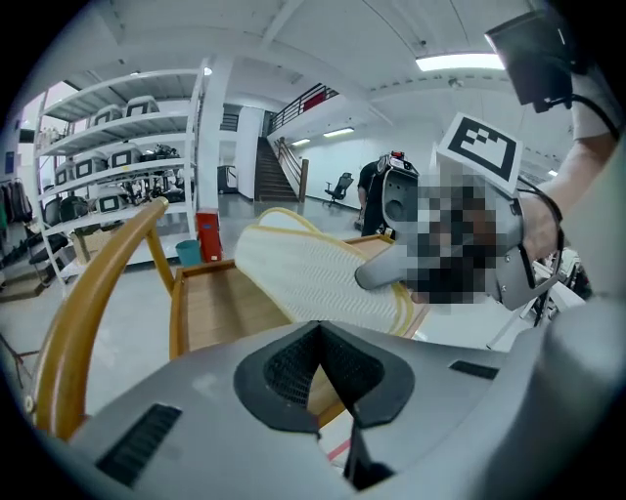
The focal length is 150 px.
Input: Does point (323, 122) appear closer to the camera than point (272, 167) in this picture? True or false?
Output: true
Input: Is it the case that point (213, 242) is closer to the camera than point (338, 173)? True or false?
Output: true
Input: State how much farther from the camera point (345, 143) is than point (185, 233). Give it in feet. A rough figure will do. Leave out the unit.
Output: 8
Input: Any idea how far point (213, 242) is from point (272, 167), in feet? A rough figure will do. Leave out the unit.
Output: 15
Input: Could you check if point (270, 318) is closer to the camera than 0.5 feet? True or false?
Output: false
